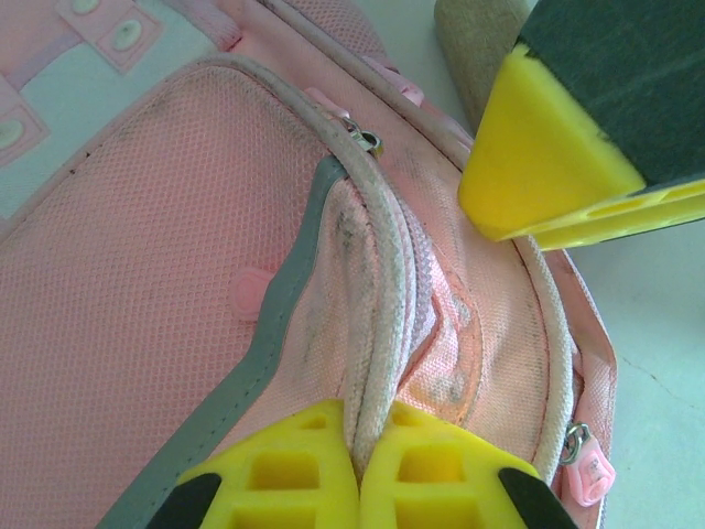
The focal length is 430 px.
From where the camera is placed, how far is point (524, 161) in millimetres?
87

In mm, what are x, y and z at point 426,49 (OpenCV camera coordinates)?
(54, -156, 313)

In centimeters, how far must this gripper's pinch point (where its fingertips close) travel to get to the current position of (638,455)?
21.1

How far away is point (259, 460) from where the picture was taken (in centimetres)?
6.9

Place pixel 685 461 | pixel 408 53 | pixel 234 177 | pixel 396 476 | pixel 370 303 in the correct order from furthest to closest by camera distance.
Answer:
pixel 408 53 → pixel 685 461 → pixel 234 177 → pixel 370 303 → pixel 396 476

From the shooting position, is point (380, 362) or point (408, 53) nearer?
point (380, 362)

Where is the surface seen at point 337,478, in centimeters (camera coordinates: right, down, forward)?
(-0.2, 3.1, 6.2)

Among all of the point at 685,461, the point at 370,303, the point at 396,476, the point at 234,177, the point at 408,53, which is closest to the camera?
the point at 396,476

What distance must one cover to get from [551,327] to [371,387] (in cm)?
7.7

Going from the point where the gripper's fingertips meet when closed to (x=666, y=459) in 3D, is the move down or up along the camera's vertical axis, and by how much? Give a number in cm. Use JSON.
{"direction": "down", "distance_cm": 6.8}

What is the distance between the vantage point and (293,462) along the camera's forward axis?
0.072 metres

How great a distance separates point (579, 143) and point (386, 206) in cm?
3.7

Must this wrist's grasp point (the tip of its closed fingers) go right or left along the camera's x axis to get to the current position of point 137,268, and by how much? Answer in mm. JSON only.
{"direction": "left", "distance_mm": 77}

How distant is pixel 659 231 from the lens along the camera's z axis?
26.9 centimetres

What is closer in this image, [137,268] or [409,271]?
[409,271]

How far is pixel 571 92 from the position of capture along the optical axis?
7.5 cm

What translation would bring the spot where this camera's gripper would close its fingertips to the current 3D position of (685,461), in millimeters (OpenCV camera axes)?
(174, 69, 133)

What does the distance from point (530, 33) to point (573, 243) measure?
7.3 cm

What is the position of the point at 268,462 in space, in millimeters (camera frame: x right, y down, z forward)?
(-14, 32, 70)

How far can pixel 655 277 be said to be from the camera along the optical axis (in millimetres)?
260

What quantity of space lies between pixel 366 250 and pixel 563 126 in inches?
1.67

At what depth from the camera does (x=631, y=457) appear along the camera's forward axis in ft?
0.743

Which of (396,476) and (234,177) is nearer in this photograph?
(396,476)

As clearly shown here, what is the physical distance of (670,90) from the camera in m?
0.068

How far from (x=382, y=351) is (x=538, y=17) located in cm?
6.7

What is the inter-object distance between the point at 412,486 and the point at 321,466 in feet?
0.048

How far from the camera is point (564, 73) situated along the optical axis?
75 millimetres
